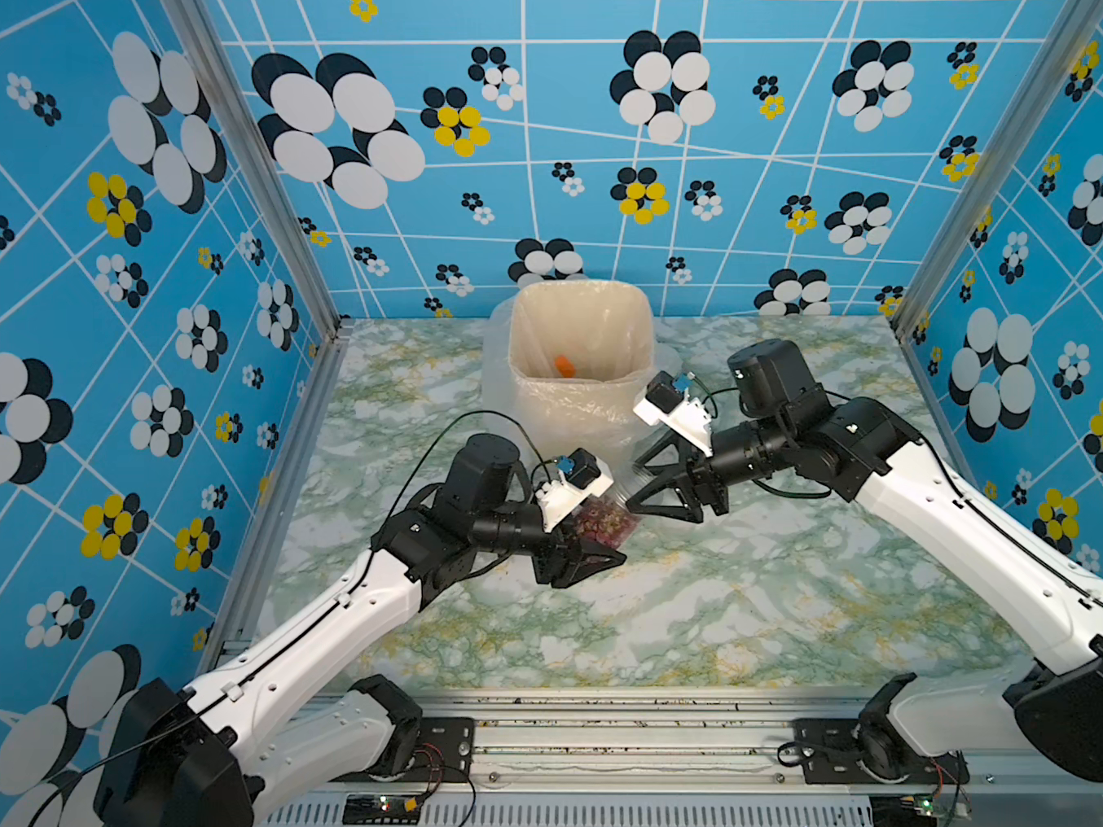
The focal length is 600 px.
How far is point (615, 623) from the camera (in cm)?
85.5
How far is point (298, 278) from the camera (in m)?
1.149
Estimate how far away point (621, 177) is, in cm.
102.7
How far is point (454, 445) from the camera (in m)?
1.049
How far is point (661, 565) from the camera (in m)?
0.910
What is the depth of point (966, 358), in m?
1.072
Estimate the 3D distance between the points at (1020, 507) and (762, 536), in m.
0.408
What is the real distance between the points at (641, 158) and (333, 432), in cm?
71.5
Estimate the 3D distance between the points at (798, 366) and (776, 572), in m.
0.463
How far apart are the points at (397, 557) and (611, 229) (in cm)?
74.3
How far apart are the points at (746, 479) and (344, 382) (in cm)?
81.8
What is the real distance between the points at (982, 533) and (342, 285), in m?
1.119
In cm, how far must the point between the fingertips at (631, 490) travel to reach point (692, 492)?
9.4
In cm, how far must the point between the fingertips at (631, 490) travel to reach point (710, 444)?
11.0
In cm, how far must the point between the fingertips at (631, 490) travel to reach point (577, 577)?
11.3
